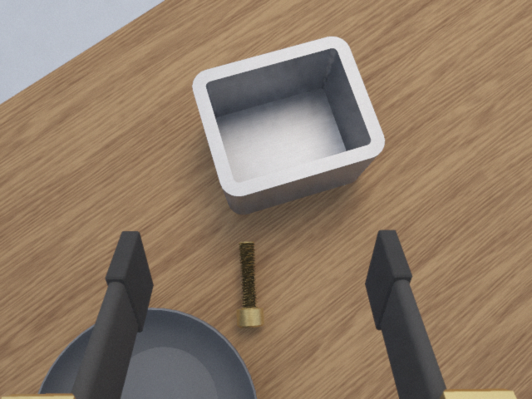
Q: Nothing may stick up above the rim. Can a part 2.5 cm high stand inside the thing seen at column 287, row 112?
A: yes
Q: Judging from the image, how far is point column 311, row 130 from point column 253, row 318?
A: 14.3 cm
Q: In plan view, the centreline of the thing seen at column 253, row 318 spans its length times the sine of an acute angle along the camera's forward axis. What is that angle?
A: 87 degrees
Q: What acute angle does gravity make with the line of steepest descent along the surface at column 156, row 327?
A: 51 degrees
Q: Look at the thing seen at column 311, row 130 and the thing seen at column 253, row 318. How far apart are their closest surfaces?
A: 2.2 cm
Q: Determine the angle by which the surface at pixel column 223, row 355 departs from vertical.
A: 47 degrees
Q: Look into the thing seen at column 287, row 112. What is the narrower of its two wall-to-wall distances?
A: 6.9 cm
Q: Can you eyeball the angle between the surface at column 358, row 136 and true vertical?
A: 0 degrees
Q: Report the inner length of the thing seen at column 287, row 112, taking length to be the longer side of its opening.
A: 8.8 cm
